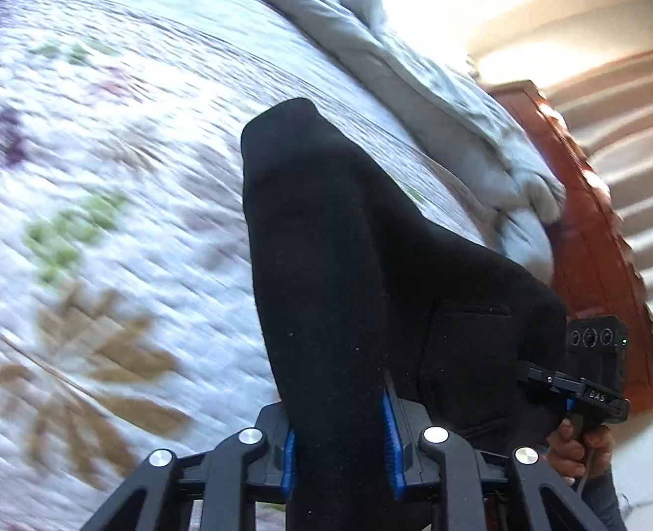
Question: The spot at pixel (562, 229) — depth?
Answer: About 98.8 centimeters from the camera.

Question: The spot at pixel (346, 288) is how far from the camera?
Answer: It's about 10.0 centimeters away.

Question: If I'm looking through this camera, how far away is the spot at pixel (480, 405)?
Answer: The spot at pixel (480, 405) sits about 17.8 centimeters away.

